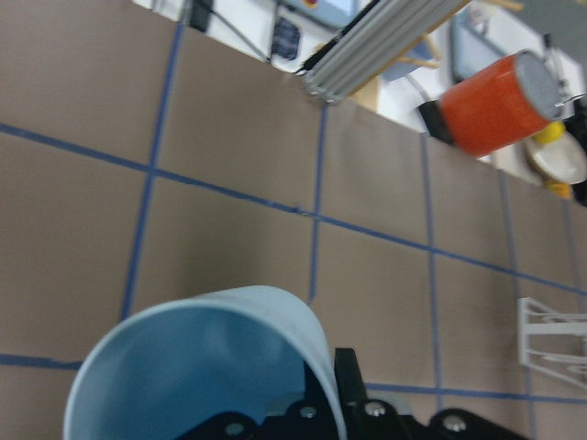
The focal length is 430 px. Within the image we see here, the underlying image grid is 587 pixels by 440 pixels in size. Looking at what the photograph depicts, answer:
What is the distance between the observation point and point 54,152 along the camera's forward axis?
497mm

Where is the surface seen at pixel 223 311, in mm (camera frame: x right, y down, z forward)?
(-40, 47, 223)

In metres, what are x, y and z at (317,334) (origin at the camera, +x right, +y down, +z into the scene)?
(0.007, 0.048, 0.182)

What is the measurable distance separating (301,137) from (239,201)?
6.44 inches

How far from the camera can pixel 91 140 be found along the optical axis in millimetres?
522

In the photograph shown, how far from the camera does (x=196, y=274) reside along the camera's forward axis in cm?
55.1

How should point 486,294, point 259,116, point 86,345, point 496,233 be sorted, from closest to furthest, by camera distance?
point 86,345, point 259,116, point 486,294, point 496,233

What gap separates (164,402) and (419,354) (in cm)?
60.2

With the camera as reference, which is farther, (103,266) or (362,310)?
(362,310)

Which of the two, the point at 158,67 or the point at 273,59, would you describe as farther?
the point at 273,59

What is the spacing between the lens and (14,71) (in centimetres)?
49.3

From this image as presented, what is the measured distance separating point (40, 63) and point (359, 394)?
55.9cm

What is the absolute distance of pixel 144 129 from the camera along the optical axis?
561 millimetres

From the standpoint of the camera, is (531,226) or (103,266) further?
(531,226)

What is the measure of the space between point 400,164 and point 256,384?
65.3cm

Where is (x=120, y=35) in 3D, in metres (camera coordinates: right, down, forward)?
(-0.243, -0.251, 0.576)

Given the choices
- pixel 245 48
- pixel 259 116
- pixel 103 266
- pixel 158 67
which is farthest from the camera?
pixel 245 48

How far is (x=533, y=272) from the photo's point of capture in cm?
95.3

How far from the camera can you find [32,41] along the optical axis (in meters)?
0.512

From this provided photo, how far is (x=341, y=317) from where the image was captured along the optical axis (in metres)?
0.650

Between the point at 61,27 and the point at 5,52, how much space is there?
7.8 centimetres

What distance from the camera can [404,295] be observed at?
0.731m

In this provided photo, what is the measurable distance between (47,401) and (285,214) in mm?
374
